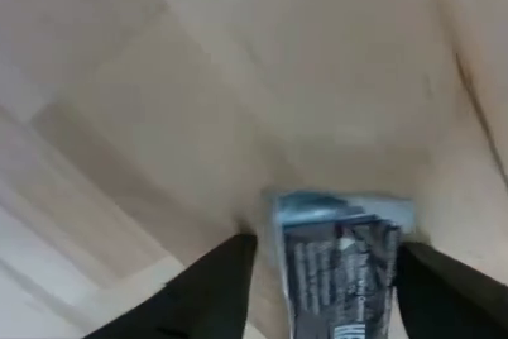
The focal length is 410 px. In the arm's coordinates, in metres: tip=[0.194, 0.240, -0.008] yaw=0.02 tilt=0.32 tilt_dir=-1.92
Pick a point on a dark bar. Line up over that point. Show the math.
Dark bar: pixel (335, 286)
Where the gripper would land: (331, 257)
Error right in the image ≈ 0.002 m
Error up in the image ≈ -0.002 m
Image right, in the arm's axes = (cos(yaw), sin(yaw)) = (cos(0.02), sin(0.02)) = (1.000, 0.020)
Image up, in the arm's axes = (-sin(yaw), cos(yaw)) = (-0.020, 1.000)
Move = error right × image right + error up × image up = 0.002 × (1.000, 0.020) + (-0.002) × (-0.020, 1.000) = (0.002, -0.002) m
Goal = tip + move = (0.194, 0.240) + (0.002, -0.002) = (0.196, 0.238) m
Length of the move = √(0.002² + (-0.002)²) = 0.003 m
Lined up to begin with (within 0.02 m)? 0.003 < 0.02, so yes
